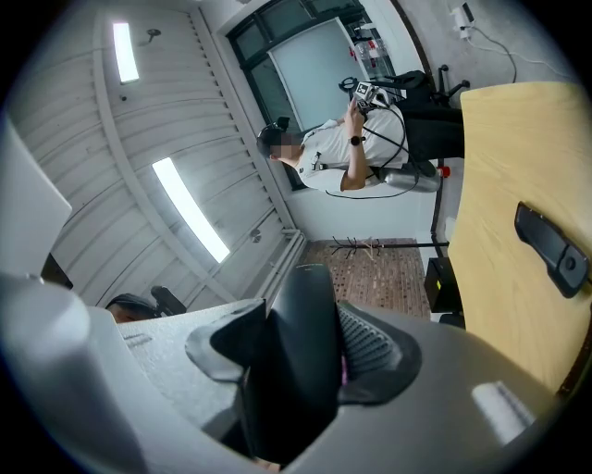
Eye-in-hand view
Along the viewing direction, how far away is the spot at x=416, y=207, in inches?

Roughly 69.7 inches.

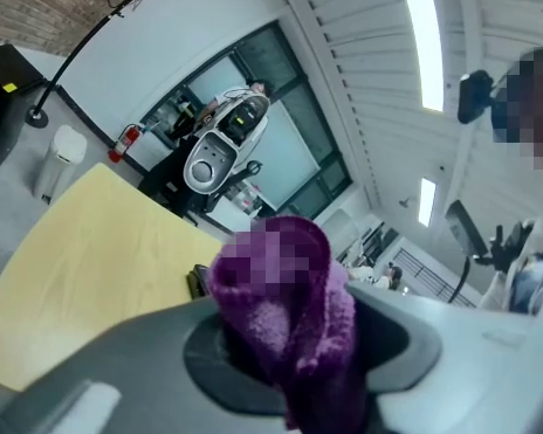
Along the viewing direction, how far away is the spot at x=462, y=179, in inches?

Roughly 53.6 inches.

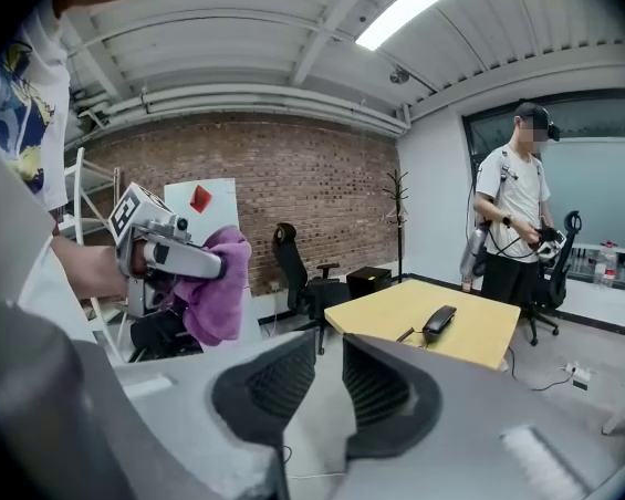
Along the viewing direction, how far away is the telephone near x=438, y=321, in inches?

Roughly 15.1 inches.

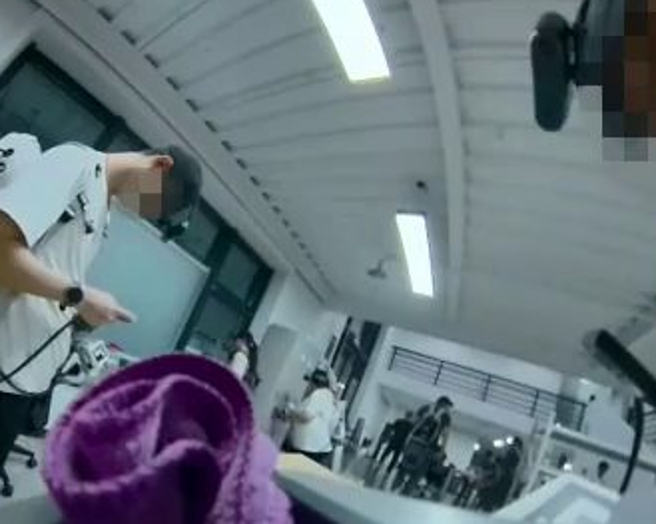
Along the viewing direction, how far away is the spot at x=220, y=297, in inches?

Roughly 127.8 inches.

